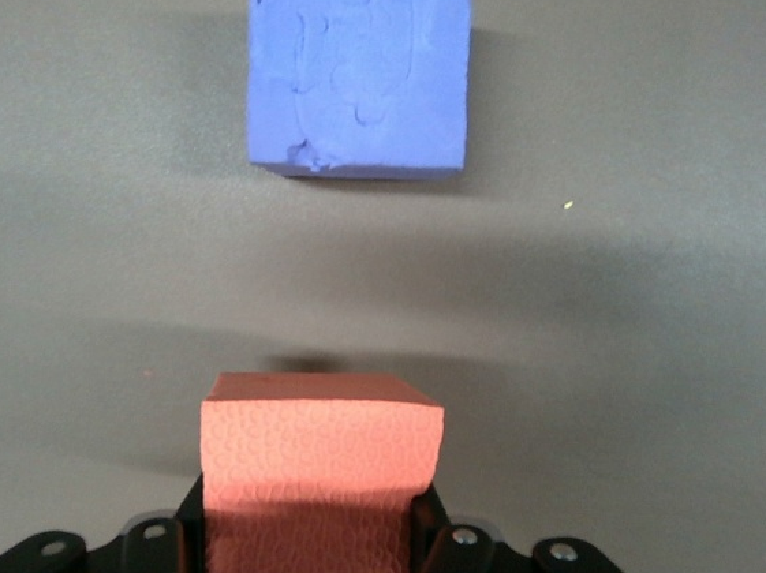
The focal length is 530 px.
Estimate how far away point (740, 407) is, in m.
0.21
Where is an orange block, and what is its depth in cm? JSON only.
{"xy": [320, 445], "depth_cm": 12.8}
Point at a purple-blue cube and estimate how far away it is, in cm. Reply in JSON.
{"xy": [361, 70], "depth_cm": 14.3}
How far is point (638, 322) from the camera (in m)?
0.21
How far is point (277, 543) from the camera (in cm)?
12.7
